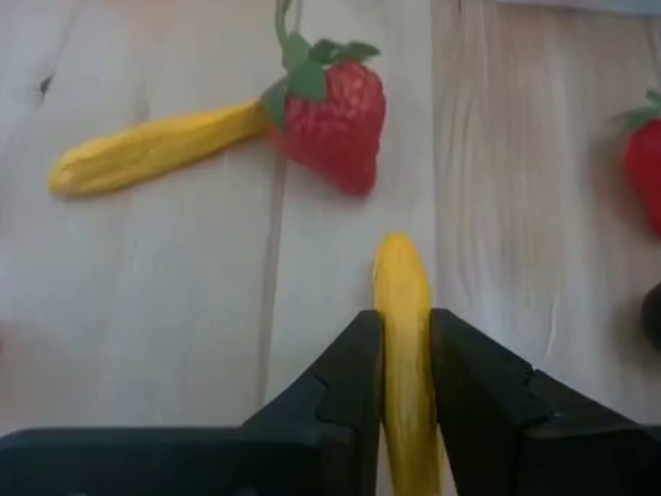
**Along the viewing direction, how far away is the point at 212,403 in metres? A rough figure will do.**
0.12

**i need the depth for the point at 542,64
I need it in metres. A rough figure will do.**
0.15

**Depth check: which is nearer the camera, the point at 371,445 or the point at 93,163?**
point at 371,445

**Distance of the point at 500,399 from the lens in metres? A rough figure will do.**
0.06

**Depth of the point at 193,141 from the viewer in metres? A rough figure will do.**
0.13

**is the camera less than 0.2 m away from the point at 457,270**
yep

**I want to know how far the point at 193,141 is from the point at 93,163. I need it in metres. A rough figure will do.**
0.03

